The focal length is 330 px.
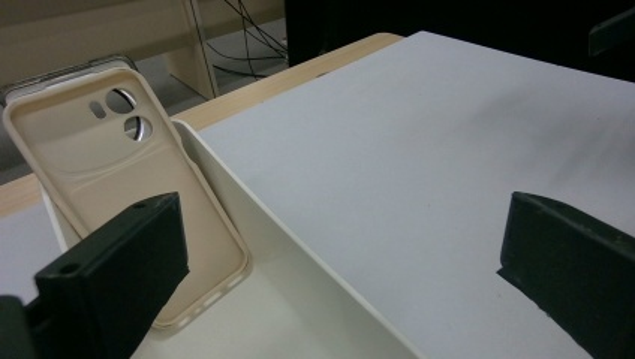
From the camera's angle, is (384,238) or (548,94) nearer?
(384,238)

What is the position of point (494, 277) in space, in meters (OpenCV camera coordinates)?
(0.136, 0.075, 0.247)

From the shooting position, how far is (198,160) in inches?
9.73

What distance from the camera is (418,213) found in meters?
0.297

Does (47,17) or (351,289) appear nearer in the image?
(351,289)

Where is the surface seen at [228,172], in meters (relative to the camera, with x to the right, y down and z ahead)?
(-0.054, -0.004, 0.199)

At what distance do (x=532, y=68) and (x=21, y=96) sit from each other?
2.024 ft

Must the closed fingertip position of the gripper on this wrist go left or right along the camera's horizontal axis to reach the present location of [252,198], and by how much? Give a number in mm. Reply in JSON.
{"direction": "left", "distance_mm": 46}

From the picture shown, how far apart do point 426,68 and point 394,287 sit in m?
0.399

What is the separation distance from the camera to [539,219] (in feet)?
0.251

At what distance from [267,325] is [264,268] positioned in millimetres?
39

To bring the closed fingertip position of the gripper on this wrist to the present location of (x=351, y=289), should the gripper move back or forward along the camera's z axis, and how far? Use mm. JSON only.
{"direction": "forward", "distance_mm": 27}

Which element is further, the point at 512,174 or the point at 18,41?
the point at 18,41

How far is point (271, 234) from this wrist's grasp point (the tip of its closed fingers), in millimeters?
82

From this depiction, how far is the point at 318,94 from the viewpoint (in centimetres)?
46.7

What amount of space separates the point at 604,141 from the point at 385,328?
398mm

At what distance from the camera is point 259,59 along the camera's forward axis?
7.104 ft

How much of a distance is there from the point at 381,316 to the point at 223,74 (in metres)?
2.101

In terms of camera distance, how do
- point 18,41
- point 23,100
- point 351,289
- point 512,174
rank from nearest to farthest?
point 351,289, point 23,100, point 512,174, point 18,41

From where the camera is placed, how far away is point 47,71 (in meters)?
1.290

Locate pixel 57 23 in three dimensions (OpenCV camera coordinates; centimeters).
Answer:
(-98.9, -59.9, 123.1)

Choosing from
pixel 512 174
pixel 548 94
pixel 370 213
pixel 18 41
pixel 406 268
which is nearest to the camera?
pixel 406 268

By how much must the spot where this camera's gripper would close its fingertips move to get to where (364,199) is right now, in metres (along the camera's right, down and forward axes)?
(0.036, 0.011, 0.198)

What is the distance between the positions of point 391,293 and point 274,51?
7.406 ft

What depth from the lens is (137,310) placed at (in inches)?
2.71

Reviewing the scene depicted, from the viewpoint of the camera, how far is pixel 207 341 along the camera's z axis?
21.6cm

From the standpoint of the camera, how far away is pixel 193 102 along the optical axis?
181.5 centimetres
